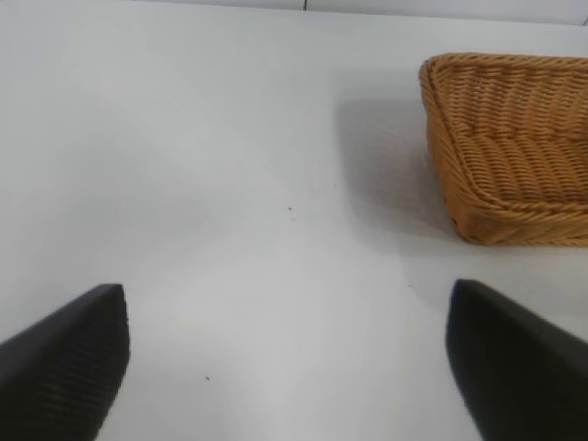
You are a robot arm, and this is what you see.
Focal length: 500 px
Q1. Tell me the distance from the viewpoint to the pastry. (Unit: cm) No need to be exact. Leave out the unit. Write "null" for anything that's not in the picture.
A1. null

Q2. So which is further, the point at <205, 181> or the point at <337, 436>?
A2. point at <205, 181>

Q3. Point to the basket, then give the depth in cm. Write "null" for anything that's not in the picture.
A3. <513, 138>, 52 centimeters

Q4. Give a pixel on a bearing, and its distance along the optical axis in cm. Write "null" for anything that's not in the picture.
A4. null

